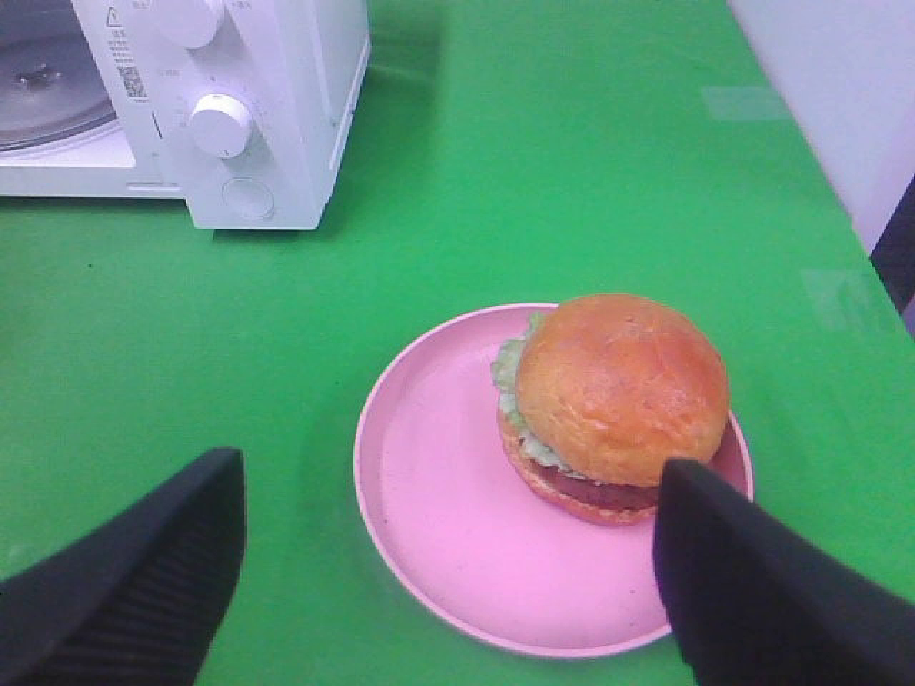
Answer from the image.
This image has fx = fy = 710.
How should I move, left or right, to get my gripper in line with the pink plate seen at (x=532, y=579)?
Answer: Right.
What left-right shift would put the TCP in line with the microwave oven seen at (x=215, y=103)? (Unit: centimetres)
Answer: Left 14.0 cm.
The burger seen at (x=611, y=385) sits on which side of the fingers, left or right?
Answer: Right.
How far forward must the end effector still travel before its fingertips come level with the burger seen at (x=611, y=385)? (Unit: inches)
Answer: 7.3 in.
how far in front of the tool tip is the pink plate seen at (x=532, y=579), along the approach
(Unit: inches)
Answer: 7.0 in.
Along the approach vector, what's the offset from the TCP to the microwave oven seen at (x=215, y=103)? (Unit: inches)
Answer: 14.0 in.
